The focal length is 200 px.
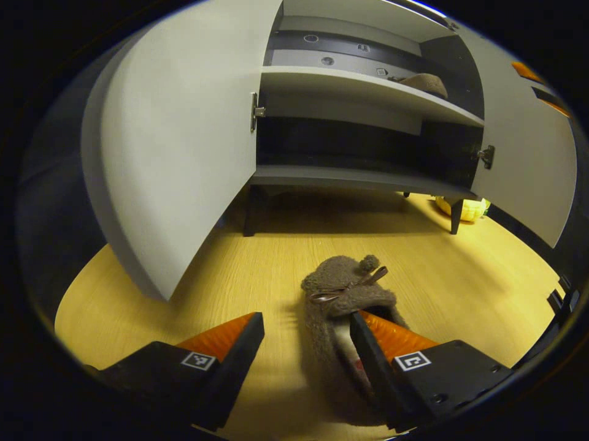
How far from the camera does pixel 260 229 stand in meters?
0.378

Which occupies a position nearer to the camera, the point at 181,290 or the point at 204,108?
the point at 204,108

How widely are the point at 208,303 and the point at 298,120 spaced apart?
0.515m

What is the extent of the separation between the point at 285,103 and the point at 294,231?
39.4 centimetres

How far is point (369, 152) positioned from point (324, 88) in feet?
0.883

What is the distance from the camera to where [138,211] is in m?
0.063

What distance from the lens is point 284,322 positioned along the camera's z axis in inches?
7.95

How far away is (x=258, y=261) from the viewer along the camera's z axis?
0.299 metres

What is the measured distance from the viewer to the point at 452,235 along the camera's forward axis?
370 mm

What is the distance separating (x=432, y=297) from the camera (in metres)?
0.220

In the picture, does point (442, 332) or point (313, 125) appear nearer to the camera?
point (442, 332)

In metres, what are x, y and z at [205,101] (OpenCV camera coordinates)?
(-0.061, -0.090, 0.098)

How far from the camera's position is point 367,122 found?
474mm

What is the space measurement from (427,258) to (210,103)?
0.411 meters

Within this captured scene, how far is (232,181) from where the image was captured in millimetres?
191

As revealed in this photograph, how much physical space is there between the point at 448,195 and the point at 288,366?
0.415 meters

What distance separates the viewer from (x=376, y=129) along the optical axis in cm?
47.6

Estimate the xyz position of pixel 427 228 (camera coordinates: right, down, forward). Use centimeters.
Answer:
(32.3, 2.2, 40.0)

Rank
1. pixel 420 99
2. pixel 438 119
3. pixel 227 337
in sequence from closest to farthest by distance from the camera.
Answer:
pixel 227 337
pixel 420 99
pixel 438 119

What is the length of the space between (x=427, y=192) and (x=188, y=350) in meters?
0.401

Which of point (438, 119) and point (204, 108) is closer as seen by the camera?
point (204, 108)

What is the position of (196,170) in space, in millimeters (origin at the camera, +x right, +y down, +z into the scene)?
(-64, -37, 113)

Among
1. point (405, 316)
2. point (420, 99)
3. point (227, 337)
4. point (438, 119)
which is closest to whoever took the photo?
point (227, 337)
